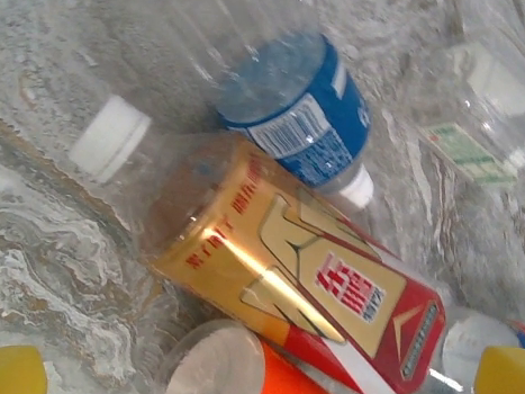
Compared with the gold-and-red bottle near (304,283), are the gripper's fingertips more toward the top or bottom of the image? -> Bottom
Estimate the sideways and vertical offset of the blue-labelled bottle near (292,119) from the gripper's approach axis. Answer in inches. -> Right 0.5in, up 1.0in
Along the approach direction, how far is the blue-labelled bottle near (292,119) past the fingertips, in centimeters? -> Roughly 10.3cm
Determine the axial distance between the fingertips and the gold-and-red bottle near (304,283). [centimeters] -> Roughly 7.2cm
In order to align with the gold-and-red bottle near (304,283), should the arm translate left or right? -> Right
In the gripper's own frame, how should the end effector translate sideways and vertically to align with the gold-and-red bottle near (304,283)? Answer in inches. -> Right 0.7in, down 1.1in
